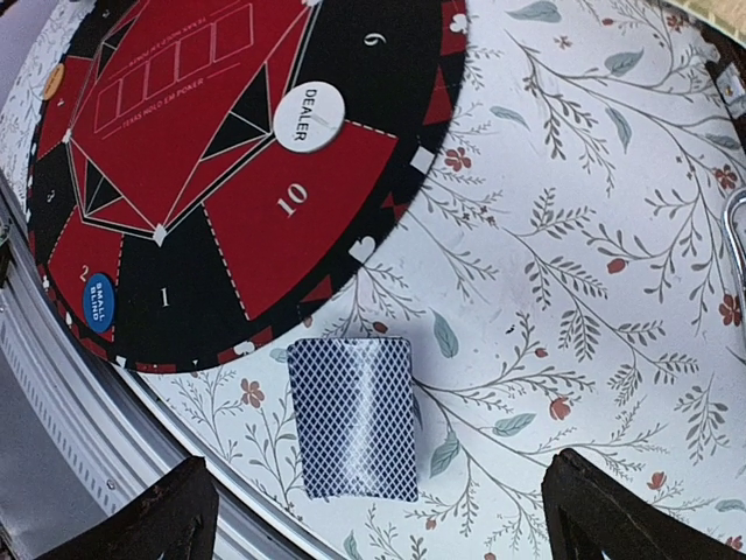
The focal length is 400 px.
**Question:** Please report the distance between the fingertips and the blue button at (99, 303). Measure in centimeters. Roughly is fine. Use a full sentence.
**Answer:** Right now, the blue button at (99, 303) is 29 centimeters from the gripper tips.

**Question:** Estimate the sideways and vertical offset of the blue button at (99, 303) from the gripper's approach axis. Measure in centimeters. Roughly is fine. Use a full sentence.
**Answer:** The in-plane displacement from the gripper axis to the blue button at (99, 303) amounts to 23 centimeters left and 5 centimeters down.

